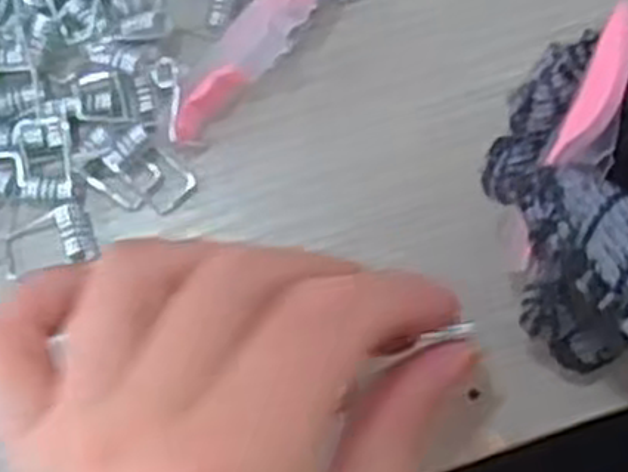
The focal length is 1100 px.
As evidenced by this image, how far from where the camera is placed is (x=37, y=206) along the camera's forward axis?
0.954 ft

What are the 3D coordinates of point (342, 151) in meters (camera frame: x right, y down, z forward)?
(0.008, -0.023, 0.295)

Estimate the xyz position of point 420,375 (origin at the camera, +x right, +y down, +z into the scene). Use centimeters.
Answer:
(2.3, 3.0, 23.7)

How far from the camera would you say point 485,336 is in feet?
0.916

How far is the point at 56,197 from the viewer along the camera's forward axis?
29.1cm

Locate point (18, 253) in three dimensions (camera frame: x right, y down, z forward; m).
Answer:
(-0.076, 0.005, 0.291)

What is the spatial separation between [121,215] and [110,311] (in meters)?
0.068

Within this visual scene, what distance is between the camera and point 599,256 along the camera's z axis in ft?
0.733

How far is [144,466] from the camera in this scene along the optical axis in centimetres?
19.6

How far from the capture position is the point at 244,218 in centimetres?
29.4

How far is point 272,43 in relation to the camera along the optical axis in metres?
0.288

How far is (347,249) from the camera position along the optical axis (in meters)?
0.291

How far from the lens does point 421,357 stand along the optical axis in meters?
0.239
